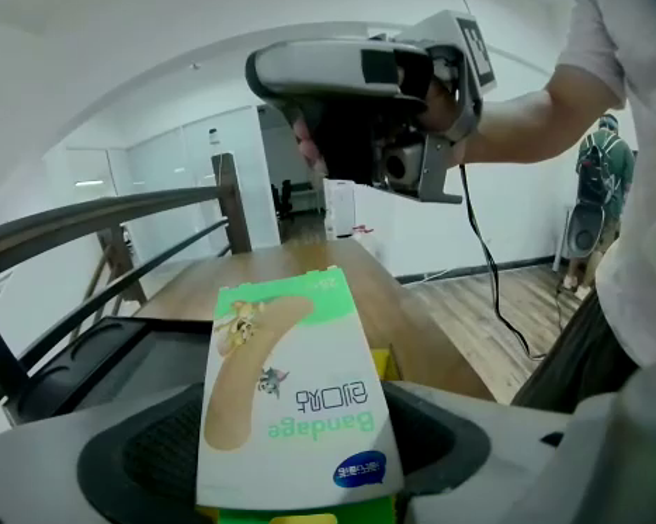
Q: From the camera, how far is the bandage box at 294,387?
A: roughly 8.1 centimeters
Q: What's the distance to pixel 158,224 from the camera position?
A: roughly 297.7 centimeters
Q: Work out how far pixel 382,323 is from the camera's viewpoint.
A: roughly 31.9 centimeters
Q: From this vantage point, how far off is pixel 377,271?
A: roughly 48.9 centimeters
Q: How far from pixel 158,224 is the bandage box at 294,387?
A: roughly 416.2 centimeters
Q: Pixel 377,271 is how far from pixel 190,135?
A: roughly 397.4 centimeters
